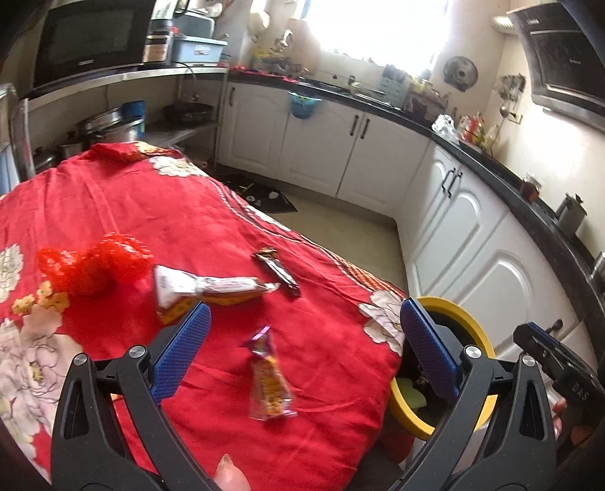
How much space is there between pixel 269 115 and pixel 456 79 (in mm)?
1475

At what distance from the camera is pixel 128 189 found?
1.027 feet

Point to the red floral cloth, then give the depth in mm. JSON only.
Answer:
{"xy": [212, 212], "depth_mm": 323}

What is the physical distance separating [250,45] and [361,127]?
1105 millimetres

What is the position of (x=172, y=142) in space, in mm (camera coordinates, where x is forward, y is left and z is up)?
(927, 624, 473)

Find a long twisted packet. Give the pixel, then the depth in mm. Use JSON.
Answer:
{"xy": [204, 289], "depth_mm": 201}

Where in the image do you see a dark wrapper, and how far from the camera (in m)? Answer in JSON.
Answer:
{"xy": [278, 270], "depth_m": 0.271}

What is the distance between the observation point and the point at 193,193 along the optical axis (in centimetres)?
34.0

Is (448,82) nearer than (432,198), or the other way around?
(432,198)

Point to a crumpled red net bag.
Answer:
(91, 266)

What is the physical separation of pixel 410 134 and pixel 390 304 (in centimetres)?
118.9

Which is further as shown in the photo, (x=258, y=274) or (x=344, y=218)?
(x=344, y=218)

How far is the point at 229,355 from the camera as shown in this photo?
0.184 m

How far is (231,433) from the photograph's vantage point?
0.425 ft

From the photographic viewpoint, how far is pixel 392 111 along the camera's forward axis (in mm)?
1174

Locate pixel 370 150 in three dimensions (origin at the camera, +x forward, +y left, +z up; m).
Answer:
(1.239, -0.392, 0.521)

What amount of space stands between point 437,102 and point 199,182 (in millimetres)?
1746

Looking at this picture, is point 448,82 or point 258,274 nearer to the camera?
point 258,274

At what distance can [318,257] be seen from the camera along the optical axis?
12.57 inches

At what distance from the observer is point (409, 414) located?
0.210 meters

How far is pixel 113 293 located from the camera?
183 millimetres

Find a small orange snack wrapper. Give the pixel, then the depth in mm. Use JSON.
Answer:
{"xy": [270, 382], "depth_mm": 165}
